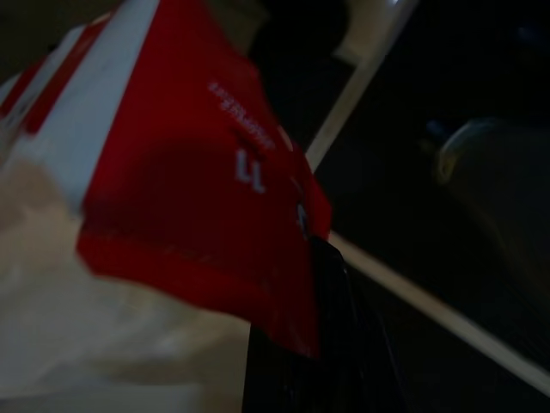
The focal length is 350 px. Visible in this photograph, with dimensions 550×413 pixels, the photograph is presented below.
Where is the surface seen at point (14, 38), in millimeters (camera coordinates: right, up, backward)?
(-651, 406, -853)

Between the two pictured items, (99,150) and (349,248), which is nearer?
(99,150)

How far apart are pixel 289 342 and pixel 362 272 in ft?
1.93

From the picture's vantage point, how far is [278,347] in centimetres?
6.2

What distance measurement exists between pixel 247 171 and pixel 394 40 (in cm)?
55.3

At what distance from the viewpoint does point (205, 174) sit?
0.224 ft

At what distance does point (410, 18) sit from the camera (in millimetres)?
523

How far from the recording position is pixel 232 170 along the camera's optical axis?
72 millimetres

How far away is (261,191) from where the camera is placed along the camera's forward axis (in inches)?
2.95

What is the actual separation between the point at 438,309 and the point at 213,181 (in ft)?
2.04

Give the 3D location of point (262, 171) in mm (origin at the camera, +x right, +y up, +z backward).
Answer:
(-4, 7, -78)

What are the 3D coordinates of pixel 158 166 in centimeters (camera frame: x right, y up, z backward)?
(-2.3, 0.7, -6.5)

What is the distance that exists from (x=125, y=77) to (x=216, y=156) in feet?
0.08

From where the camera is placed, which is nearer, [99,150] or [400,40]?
[99,150]

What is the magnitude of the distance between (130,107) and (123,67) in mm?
12

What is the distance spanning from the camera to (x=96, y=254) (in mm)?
61

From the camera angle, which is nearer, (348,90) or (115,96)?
(115,96)

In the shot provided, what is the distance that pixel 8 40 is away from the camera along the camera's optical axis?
85.7cm

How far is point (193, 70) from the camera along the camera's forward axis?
0.08 metres

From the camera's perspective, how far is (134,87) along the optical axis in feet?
0.24

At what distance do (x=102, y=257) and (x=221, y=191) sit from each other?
0.02 m
